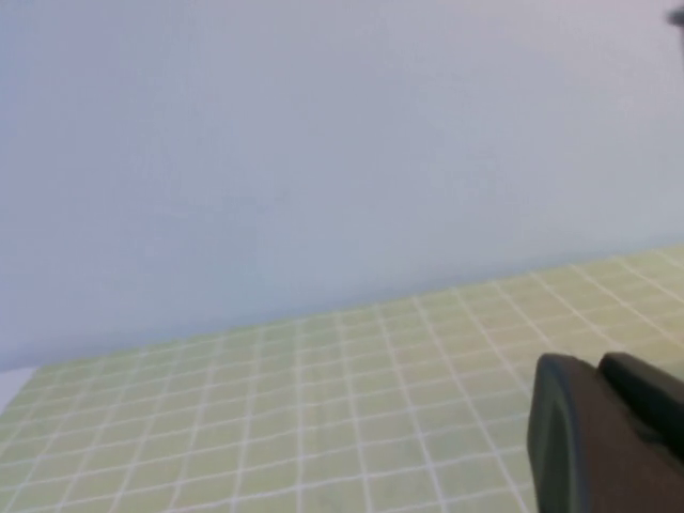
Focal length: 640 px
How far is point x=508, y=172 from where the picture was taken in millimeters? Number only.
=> 740
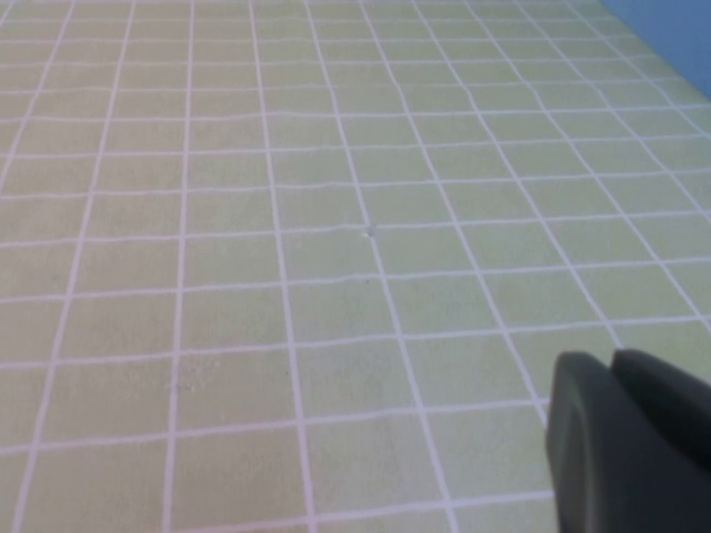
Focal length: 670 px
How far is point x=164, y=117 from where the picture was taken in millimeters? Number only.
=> 437
